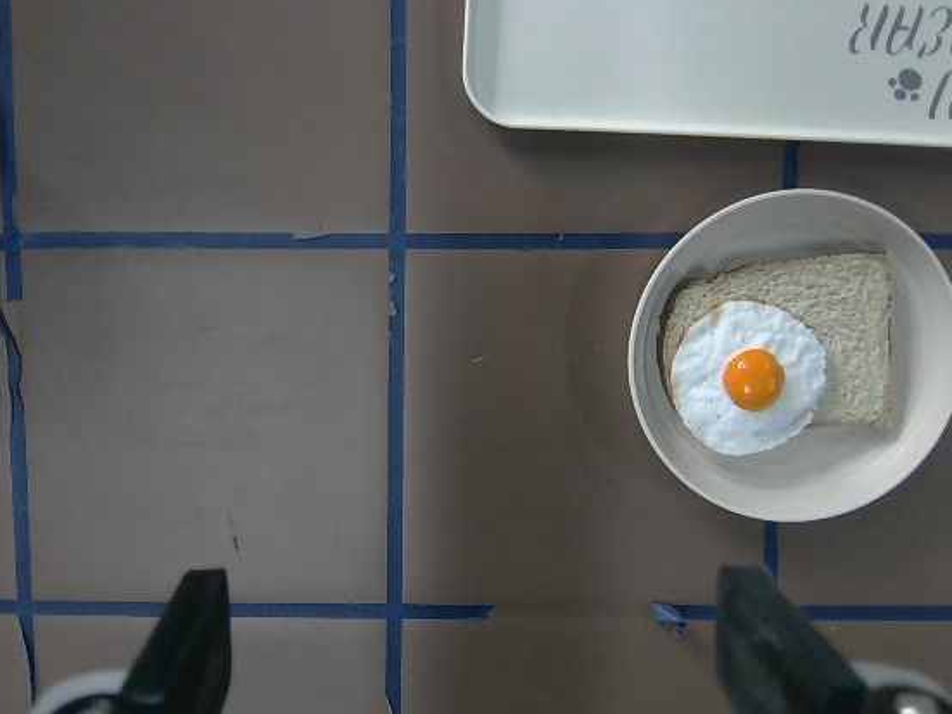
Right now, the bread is 406 mm from the gripper tips.
